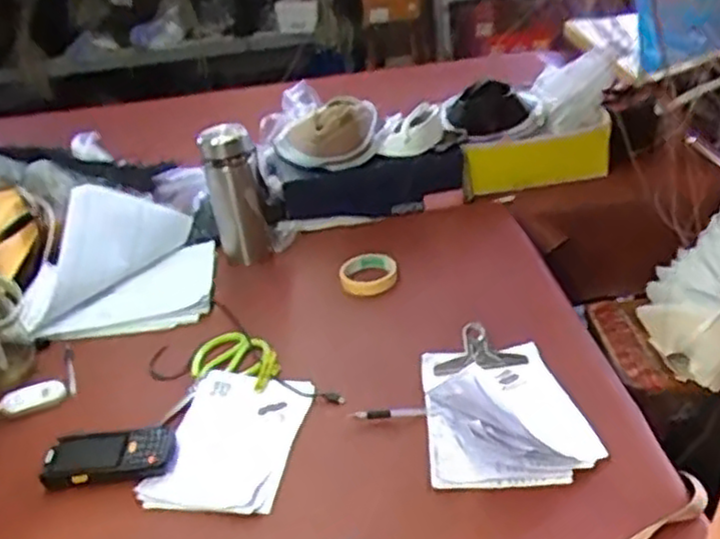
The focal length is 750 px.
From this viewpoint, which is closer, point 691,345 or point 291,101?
point 691,345

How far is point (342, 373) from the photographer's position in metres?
1.26

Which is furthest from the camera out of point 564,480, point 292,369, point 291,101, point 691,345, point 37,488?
point 291,101

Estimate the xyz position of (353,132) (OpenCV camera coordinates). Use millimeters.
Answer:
(-9, -214, 1171)

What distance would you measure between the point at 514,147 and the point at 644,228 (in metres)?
0.30

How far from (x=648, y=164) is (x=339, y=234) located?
54.9 cm

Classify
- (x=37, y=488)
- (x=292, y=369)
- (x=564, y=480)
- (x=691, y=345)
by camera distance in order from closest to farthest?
(x=564, y=480) < (x=37, y=488) < (x=691, y=345) < (x=292, y=369)

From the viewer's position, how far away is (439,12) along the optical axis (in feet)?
7.74

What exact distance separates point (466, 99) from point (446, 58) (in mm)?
1243

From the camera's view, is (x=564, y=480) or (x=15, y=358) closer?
(x=564, y=480)

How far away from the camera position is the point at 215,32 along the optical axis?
8.090 ft

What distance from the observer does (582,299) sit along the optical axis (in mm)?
1337

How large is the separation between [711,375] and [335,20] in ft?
5.23

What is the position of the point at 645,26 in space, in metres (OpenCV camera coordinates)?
(0.517, -0.441, 1.358)

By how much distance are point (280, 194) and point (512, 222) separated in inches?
15.99

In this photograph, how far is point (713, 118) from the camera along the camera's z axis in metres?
1.29

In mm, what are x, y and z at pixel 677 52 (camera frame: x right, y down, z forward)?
(550, -376, 1298)

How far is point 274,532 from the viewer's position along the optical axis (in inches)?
30.08

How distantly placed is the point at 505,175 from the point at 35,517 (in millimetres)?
882

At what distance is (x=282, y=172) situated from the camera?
3.962 ft

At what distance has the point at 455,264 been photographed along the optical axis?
1295 mm

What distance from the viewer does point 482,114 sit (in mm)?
1248

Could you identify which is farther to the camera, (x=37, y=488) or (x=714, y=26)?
(x=714, y=26)
